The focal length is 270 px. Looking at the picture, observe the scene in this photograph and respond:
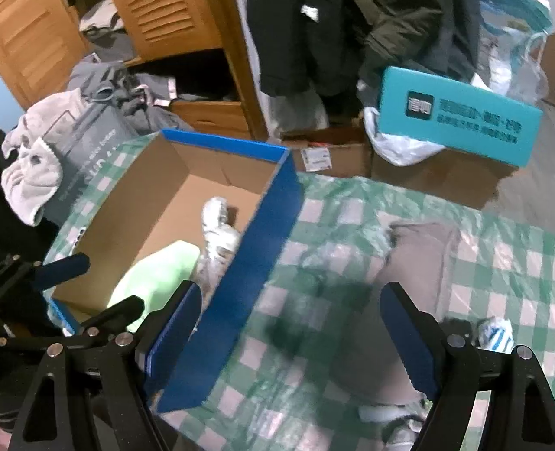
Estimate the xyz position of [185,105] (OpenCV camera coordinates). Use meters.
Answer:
(-0.349, -0.443, 0.889)

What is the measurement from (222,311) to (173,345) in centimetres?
16.2

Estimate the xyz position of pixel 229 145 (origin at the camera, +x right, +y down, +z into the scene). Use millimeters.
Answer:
(-60, -98, 319)

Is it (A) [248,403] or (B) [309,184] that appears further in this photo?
(B) [309,184]

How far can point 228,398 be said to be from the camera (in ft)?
0.845

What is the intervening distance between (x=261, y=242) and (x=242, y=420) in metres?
0.204

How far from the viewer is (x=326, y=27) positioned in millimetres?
421

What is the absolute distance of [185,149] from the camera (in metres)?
0.380

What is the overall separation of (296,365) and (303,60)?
1.832ft

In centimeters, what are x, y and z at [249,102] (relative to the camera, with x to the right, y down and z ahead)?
(-9.2, -39.1, 78.7)

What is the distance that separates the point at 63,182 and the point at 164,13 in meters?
0.541

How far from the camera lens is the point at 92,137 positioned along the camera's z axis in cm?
51.7

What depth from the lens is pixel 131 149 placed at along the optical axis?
0.538 metres

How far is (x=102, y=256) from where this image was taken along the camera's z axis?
328mm

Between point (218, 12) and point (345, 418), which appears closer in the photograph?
point (345, 418)

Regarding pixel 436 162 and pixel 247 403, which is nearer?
pixel 247 403

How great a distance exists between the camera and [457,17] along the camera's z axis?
276mm

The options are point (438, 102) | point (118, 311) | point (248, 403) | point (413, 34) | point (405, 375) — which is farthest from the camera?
point (438, 102)

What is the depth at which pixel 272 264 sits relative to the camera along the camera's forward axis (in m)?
0.327

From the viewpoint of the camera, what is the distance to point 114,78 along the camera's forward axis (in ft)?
2.254

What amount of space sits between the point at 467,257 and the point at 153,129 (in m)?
0.970

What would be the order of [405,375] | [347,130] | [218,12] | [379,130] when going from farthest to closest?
[347,130]
[218,12]
[379,130]
[405,375]

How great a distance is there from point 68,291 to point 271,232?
0.979ft
